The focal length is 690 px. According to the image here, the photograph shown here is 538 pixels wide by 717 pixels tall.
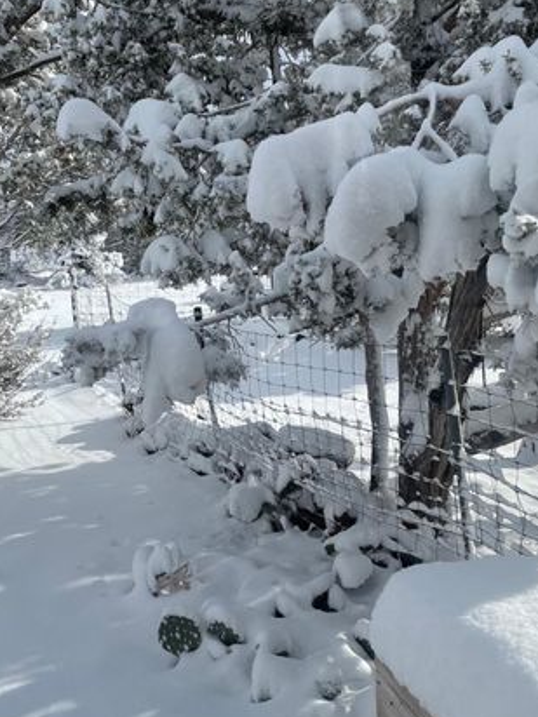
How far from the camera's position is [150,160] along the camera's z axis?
3.87 metres

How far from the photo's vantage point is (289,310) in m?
3.48

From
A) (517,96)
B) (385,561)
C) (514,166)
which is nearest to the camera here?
(514,166)

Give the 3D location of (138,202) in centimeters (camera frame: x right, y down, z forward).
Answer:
(-85, -102, 440)

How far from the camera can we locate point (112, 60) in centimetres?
463

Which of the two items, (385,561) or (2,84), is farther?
(2,84)

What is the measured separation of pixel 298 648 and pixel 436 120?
9.50 ft

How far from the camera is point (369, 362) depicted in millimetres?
5079

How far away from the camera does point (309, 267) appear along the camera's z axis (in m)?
2.70

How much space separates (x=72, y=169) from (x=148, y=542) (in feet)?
13.1

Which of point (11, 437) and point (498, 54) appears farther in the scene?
point (11, 437)

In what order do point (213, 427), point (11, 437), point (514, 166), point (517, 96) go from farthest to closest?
point (11, 437) > point (213, 427) > point (517, 96) > point (514, 166)

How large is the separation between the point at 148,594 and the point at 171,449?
9.33ft

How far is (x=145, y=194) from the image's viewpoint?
4.17 meters

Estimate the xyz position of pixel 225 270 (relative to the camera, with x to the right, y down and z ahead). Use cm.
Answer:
(-29, -58, 449)

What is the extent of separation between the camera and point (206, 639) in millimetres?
3493

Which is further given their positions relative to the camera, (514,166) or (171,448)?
(171,448)

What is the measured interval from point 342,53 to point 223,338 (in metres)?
1.75

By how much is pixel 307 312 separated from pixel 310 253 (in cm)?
34

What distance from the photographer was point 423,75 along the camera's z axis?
4.39 m

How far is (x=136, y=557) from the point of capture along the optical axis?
13.7 feet

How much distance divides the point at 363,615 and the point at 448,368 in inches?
54.8

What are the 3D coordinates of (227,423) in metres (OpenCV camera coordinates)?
(-0.48, 0.72, 7.78)
